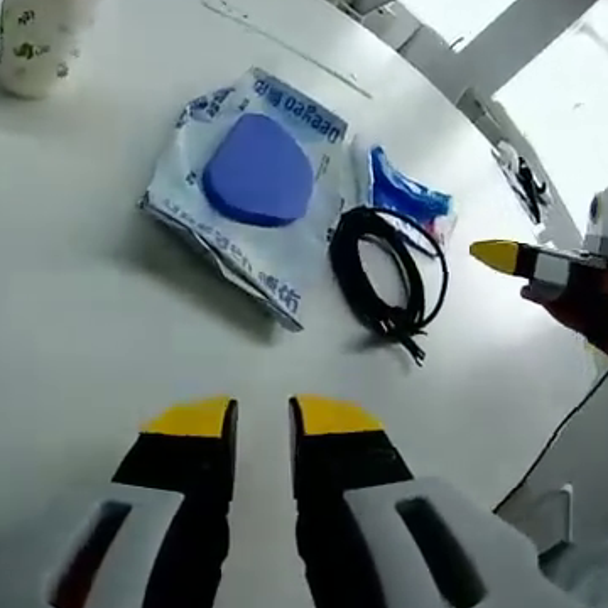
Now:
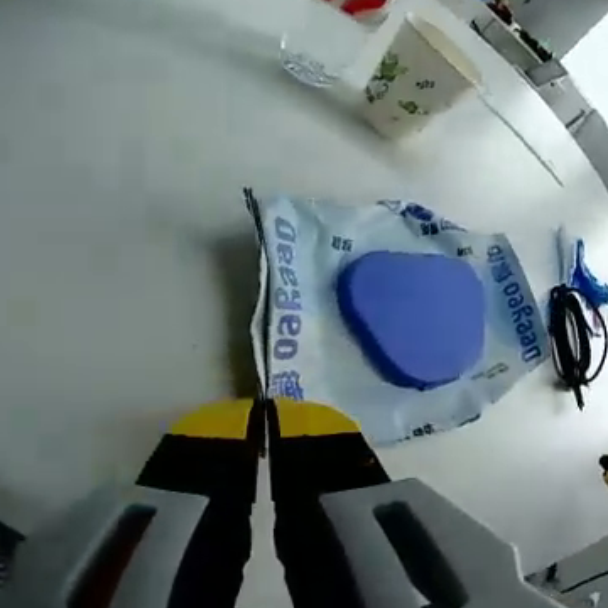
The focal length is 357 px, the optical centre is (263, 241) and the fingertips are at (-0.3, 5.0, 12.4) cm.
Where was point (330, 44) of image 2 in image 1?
out of view
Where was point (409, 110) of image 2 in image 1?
[26, 54]
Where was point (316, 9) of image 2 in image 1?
out of view
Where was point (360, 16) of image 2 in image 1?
out of view
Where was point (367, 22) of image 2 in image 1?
out of view
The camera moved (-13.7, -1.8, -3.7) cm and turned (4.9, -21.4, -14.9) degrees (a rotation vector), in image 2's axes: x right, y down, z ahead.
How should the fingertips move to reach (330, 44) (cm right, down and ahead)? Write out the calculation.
Match in image 1: out of view, so can't triangulate
Depth by eye: about 20.8 cm
Right of the camera: about 4.4 cm
Down from the camera: about -13.1 cm
Offset = (right, down, depth) - fingertips = (4.4, -13.1, 20.8) - (-0.3, 5.0, 12.4) = (4.7, -18.1, 8.4) cm
Between the fingers? no
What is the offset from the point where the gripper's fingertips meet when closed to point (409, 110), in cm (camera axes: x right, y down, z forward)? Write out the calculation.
Match in image 1: (26, 54)
Lens distortion: too large to triangulate
Depth by eye: about 21.8 cm
Right of the camera: about 10.0 cm
Down from the camera: about -9.0 cm
Offset = (right, down, depth) - fingertips = (10.0, -9.0, 21.8) - (-0.3, 5.0, 12.4) = (10.3, -14.0, 9.4) cm
Between the fingers? no
